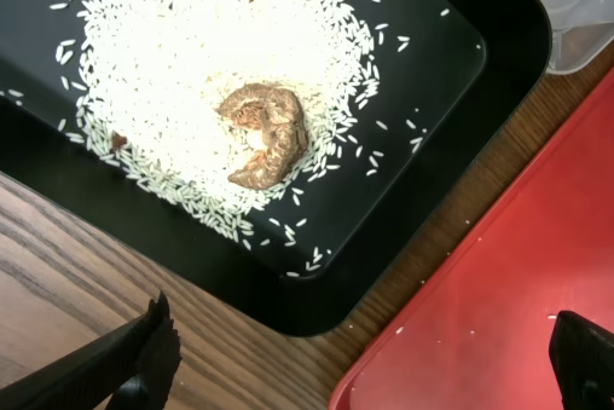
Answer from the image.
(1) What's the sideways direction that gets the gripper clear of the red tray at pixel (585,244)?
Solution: left
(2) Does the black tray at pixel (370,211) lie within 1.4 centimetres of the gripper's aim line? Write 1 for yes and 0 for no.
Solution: 0
